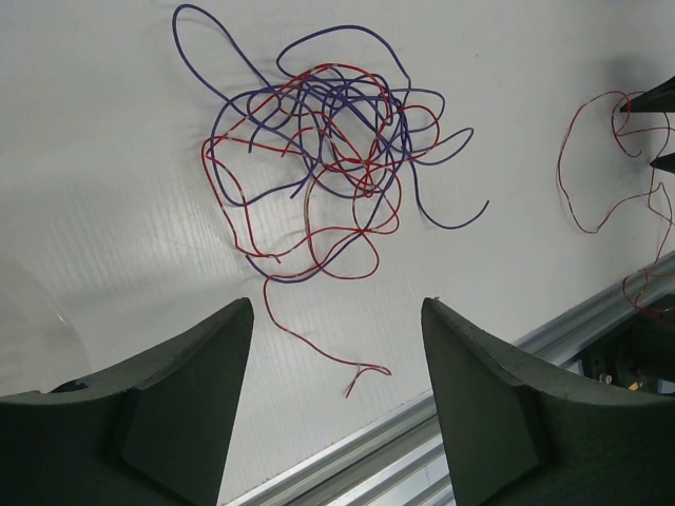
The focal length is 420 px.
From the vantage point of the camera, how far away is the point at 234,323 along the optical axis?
0.414 feet

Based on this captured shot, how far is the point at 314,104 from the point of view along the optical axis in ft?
0.916

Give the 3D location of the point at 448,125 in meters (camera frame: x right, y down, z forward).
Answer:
(0.089, -0.109, 0.336)

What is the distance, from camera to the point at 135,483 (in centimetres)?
7.0

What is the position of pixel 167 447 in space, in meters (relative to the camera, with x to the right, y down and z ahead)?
(-0.033, 0.036, 0.079)

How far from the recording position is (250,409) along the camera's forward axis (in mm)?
267

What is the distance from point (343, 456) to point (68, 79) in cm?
29.3

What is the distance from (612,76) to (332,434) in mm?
468

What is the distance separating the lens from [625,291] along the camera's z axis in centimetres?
47.7

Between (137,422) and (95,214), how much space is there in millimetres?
188

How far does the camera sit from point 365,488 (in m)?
0.311

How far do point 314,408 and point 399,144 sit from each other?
0.663 feet

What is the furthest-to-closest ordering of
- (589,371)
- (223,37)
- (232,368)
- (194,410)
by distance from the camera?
(589,371)
(223,37)
(232,368)
(194,410)

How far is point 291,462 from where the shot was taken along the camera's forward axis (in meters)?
0.283

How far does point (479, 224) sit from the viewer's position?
0.357 m

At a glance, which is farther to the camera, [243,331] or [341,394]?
[341,394]

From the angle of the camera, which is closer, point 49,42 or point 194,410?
point 194,410

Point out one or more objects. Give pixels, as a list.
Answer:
- cables (327,137)
